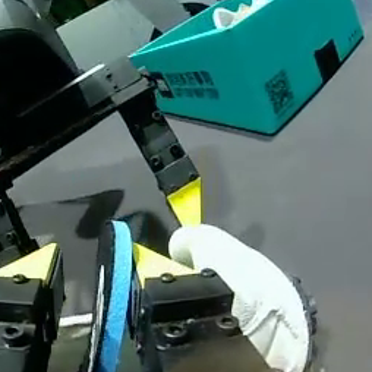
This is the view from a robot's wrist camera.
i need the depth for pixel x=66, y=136 165 millimetres.
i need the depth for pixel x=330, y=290 188 millimetres.
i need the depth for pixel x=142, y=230 348 millimetres.
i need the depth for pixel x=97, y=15 2219 millimetres.
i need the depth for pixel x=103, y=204 443 millimetres.
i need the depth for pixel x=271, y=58 341 millimetres.
